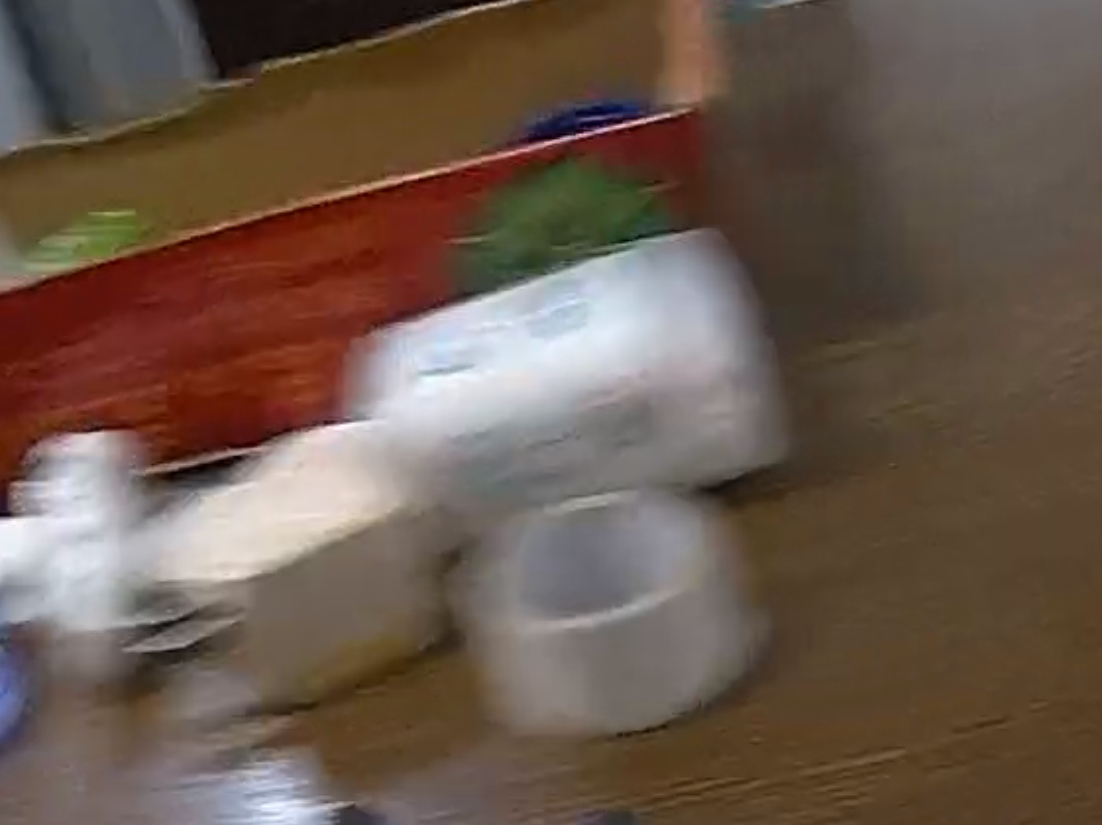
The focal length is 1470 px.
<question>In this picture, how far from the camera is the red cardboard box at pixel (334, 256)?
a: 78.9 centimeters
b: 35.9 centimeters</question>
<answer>b</answer>
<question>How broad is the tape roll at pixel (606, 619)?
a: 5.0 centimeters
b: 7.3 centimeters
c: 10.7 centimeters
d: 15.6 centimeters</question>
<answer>a</answer>
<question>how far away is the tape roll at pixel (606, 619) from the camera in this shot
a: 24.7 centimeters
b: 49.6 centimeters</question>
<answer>a</answer>
